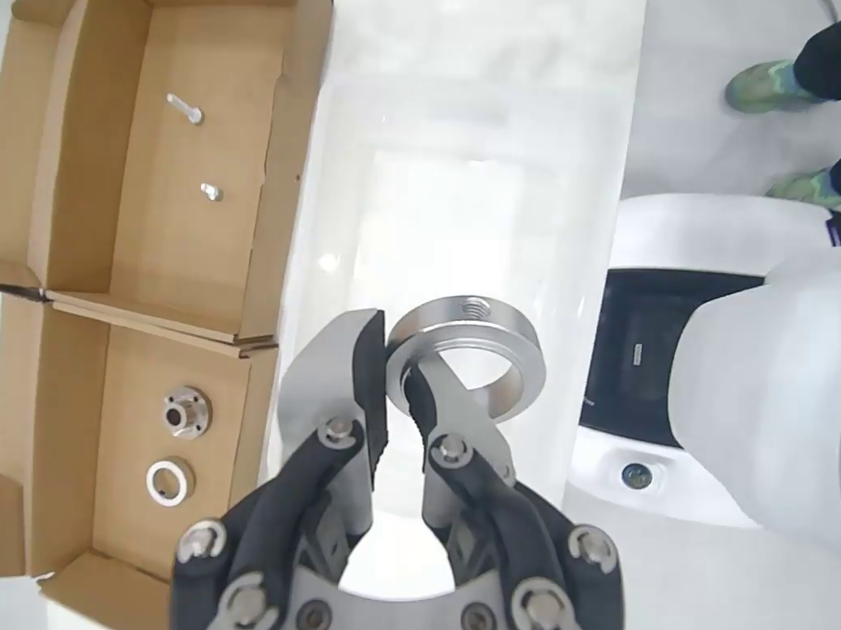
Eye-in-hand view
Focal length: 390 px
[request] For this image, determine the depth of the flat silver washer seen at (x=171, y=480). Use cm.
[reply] about 42 centimeters
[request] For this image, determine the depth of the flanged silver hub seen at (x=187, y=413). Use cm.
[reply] about 39 centimeters
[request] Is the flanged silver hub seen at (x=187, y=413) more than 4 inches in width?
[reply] no
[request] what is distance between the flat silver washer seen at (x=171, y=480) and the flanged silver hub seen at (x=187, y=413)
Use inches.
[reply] about 4 inches
